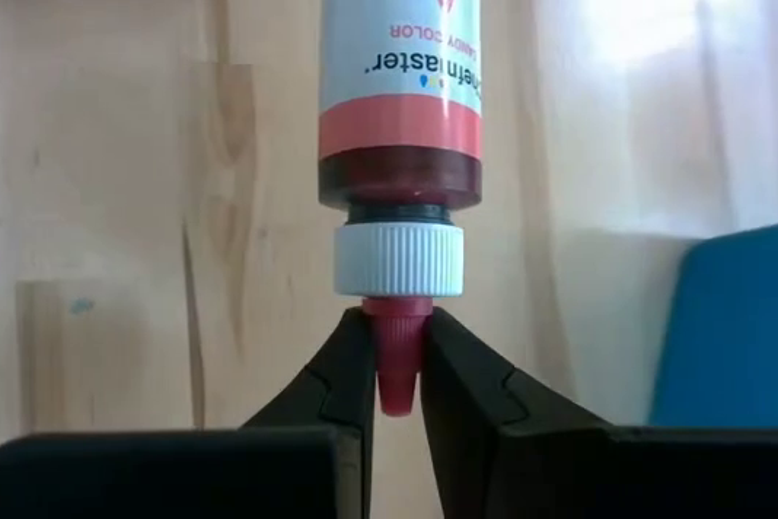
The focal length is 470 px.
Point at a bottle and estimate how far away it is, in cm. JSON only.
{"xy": [399, 166], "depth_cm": 8.9}
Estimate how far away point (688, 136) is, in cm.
20.4
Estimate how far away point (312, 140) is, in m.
0.15
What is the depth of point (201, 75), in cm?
14.4
